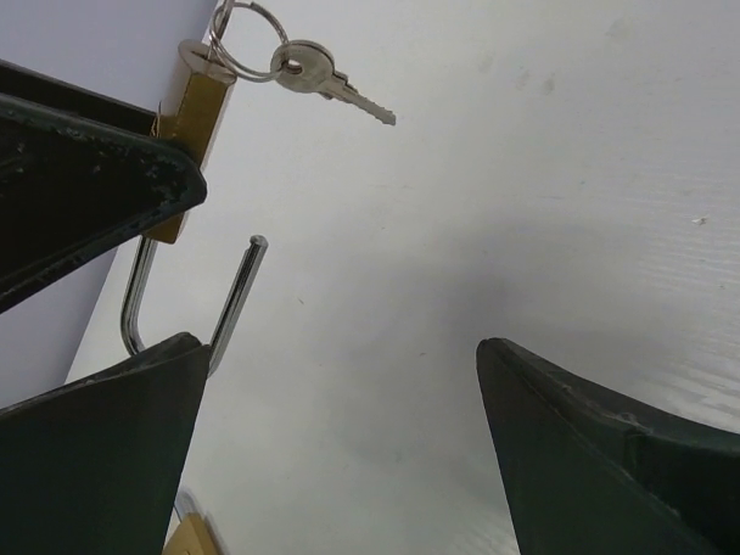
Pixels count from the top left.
Prompt: Am I, at my fingertips, closer than 50 mm to the small key at x=303, y=61? Answer in JSON.
Response: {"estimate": false}

Prompt: What forward distance along the tool axis separates the fingertips from the brass padlock at x=189, y=116? Report lengths in mm. Answer in JSON.
Response: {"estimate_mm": 23}

Prompt: How far to the left or right of where the gripper is pointing is the brass padlock at x=189, y=116? Report lengths in mm. Answer in JSON. Use signs: + is left.
Response: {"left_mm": 35}

